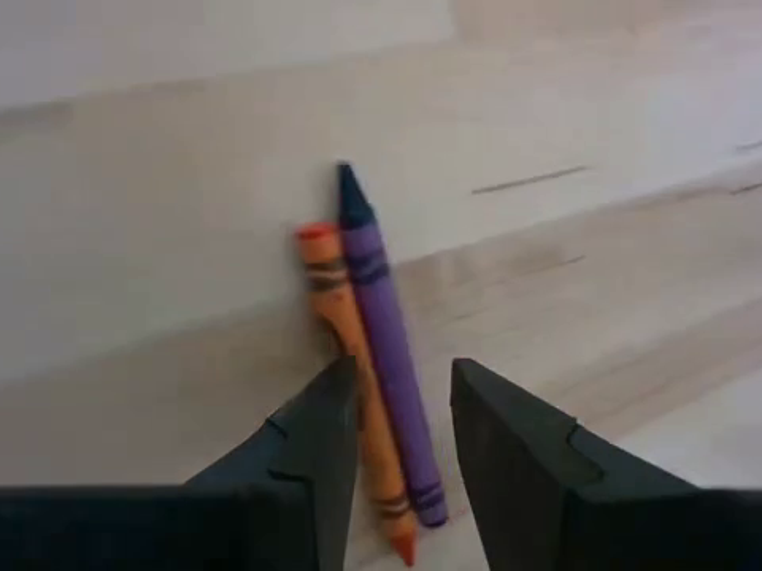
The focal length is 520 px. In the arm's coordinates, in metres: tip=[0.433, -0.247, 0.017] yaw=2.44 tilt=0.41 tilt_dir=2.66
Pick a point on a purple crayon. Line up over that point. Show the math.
Purple crayon: pixel (386, 325)
Going straight down, the gripper lands at: (390, 365)
Error right in the picture ≈ -0.001 m
Error up in the picture ≈ 0.009 m
Picture right, in the arm's axes = (cos(yaw), sin(yaw)) = (cos(2.44), sin(2.44)) = (-0.764, 0.645)
Picture up, in the arm's axes = (-sin(yaw), cos(yaw)) = (-0.645, -0.764)
Move = error right * picture right + error up * picture up = -0.001 * (-0.764, 0.645) + 0.009 * (-0.645, -0.764) = (-0.005, -0.008) m
Goal = tip + move = (0.433, -0.247) + (-0.005, -0.008) = (0.428, -0.255) m
Distance to move = sqrt((-0.005)^2 + (-0.008)^2) = 0.009 m
Lined up already (within 0.02 m)? 0.009 < 0.02, so yes
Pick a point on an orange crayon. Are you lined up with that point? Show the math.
Orange crayon: pixel (350, 325)
Going straight down, the gripper lands at: (390, 365)
Error right in the picture ≈ -0.009 m
Error up in the picture ≈ 0.011 m
Picture right, in the arm's axes = (cos(yaw), sin(yaw)) = (cos(2.44), sin(2.44)) = (-0.764, 0.645)
Picture up, in the arm's axes = (-sin(yaw), cos(yaw)) = (-0.645, -0.764)
Move = error right * picture right + error up * picture up = -0.009 * (-0.764, 0.645) + 0.011 * (-0.645, -0.764) = (0.000, -0.014) m
Goal = tip + move = (0.433, -0.247) + (0.000, -0.014) = (0.433, -0.261) m
Distance to move = sqrt(0.000^2 + (-0.014)^2) = 0.014 m
Lined up (within 0.02 m)? 0.014 < 0.02, so yes
